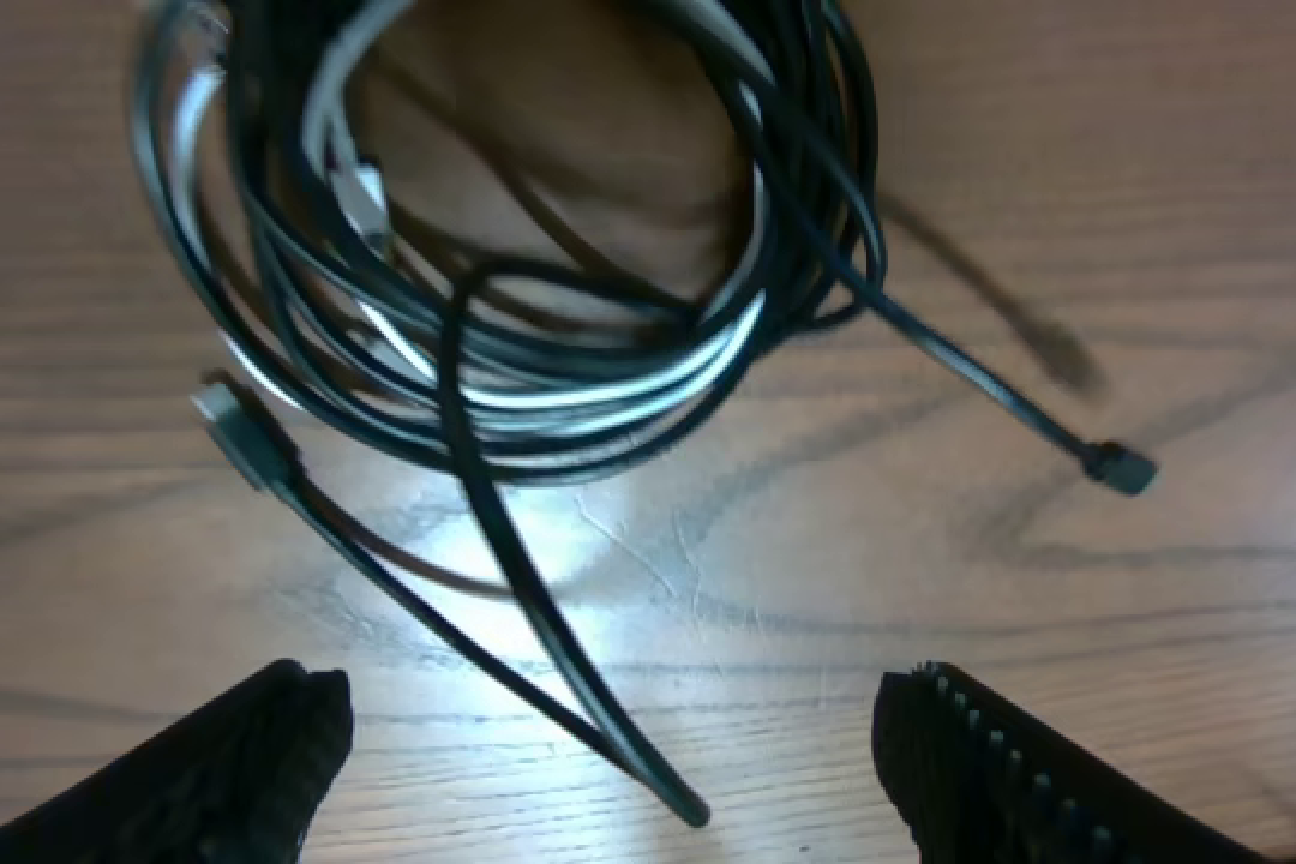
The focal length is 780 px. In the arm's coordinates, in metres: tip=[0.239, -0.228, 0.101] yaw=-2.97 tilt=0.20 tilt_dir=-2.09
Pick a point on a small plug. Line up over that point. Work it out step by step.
Small plug: pixel (250, 435)
Going straight down, the gripper lands at: (558, 444)
Error right in the image ≈ -0.075 m
Error up in the image ≈ 0.002 m
Image right, in the arm's axes = (cos(yaw), sin(yaw)) = (cos(-2.97), sin(-2.97)) = (-0.985, -0.171)
Image up, in the arm's axes = (-sin(yaw), cos(yaw)) = (0.171, -0.985)
Move = error right * image right + error up * image up = -0.075 * (-0.985, -0.171) + 0.002 * (0.171, -0.985) = (0.074, 0.011) m
Goal = tip + move = (0.239, -0.228) + (0.074, 0.011) = (0.313, -0.217) m
Distance to move = sqrt(0.074^2 + 0.011^2) = 0.075 m
Lined up already (within 0.02 m)? 0.075 >= 0.02, so no
